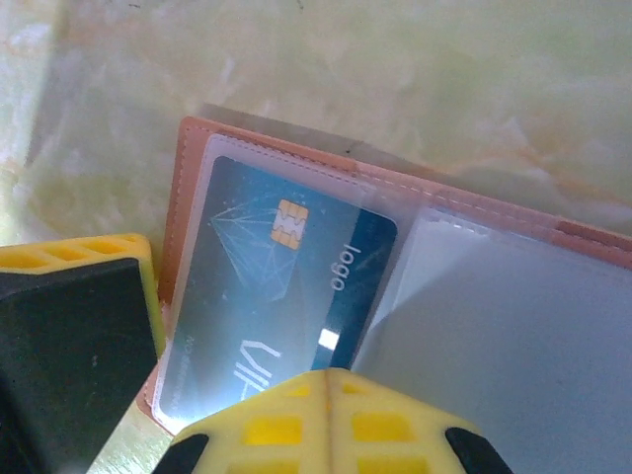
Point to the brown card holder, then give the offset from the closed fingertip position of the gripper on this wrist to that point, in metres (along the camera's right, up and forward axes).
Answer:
(184, 188), offset (-0.046, 0.053, 0.032)

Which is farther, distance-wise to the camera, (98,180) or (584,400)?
(98,180)

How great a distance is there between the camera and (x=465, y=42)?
0.277 ft

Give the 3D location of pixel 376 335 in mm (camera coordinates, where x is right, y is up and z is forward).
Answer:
(14, -24, 93)

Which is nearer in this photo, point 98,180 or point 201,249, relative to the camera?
point 201,249

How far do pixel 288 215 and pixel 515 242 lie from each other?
5.2cm

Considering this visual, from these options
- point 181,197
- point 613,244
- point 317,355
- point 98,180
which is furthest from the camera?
point 98,180

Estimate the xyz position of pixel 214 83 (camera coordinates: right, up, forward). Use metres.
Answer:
(-0.032, 0.047, 0.117)

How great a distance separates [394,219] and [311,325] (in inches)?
1.32

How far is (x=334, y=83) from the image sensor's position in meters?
0.099

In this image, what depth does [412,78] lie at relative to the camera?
9.0 centimetres

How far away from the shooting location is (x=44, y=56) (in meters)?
0.158

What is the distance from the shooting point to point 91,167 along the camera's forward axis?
148 mm

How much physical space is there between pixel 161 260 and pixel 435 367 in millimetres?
95

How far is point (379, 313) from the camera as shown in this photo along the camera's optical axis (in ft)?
0.307

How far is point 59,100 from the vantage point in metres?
0.155

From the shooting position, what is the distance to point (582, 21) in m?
0.074

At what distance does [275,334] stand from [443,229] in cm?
5.0
